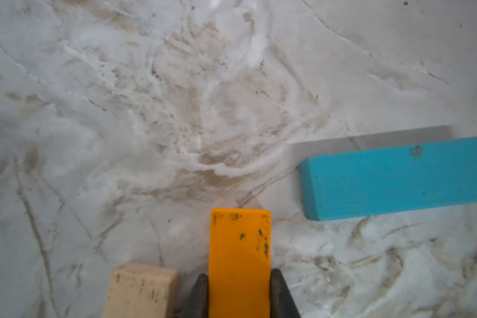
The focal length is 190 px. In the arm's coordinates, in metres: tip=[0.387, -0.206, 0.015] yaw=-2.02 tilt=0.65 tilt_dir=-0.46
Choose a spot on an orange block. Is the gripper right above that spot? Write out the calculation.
Orange block: at (238, 242)
Where the gripper would land: (229, 283)
Gap right in the image: about 0.005 m
Gap up in the image: about 0.020 m
Image right, in the arm's axes = (cos(yaw), sin(yaw)) = (cos(-2.02), sin(-2.02)) = (-0.434, -0.901)
Image up, in the arm's axes = (-sin(yaw), cos(yaw)) = (0.901, -0.434)
Move = gap right * image right + gap up * image up = 0.005 * (-0.434, -0.901) + 0.020 * (0.901, -0.434) = (0.016, -0.013) m
Target = tip + move = (0.387, -0.206) + (0.016, -0.013) = (0.403, -0.219) m
Distance to move = sqrt(0.016^2 + (-0.013)^2) = 0.021 m
Lined up (within 0.02 m)? 0.021 >= 0.02, so no
